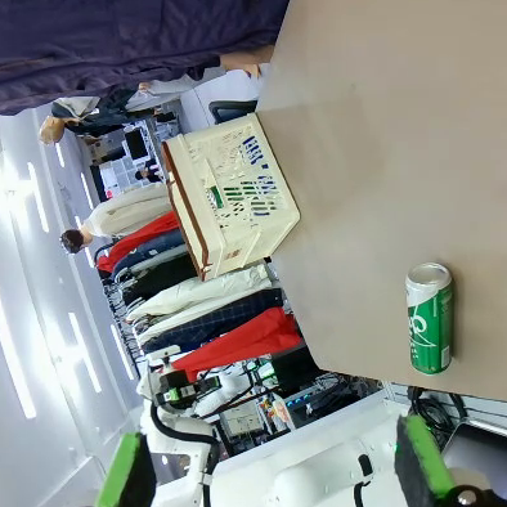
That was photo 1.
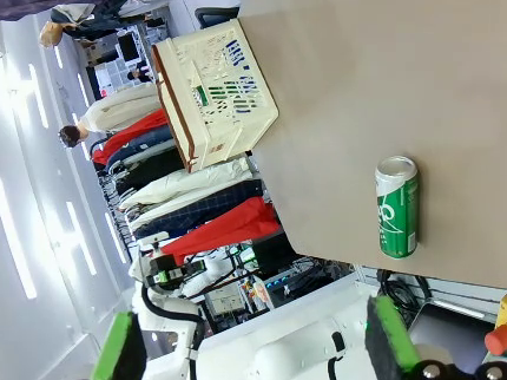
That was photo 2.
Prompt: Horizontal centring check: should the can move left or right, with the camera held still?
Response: Left

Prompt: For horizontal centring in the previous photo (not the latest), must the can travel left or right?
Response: Left

